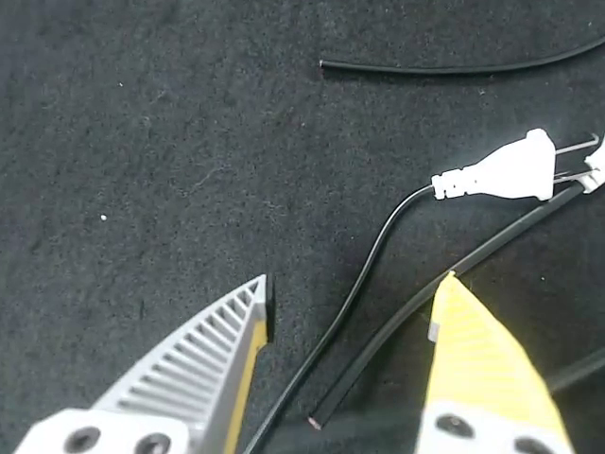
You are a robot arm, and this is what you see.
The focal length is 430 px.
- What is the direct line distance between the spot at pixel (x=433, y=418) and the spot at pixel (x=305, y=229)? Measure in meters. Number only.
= 0.098
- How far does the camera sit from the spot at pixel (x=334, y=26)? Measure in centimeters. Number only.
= 17.5
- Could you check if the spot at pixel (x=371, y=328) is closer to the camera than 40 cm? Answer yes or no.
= Yes
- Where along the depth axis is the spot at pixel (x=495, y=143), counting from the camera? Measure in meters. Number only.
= 0.164
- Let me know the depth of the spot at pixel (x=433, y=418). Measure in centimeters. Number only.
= 7.5
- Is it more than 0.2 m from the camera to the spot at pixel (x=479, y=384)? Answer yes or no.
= No
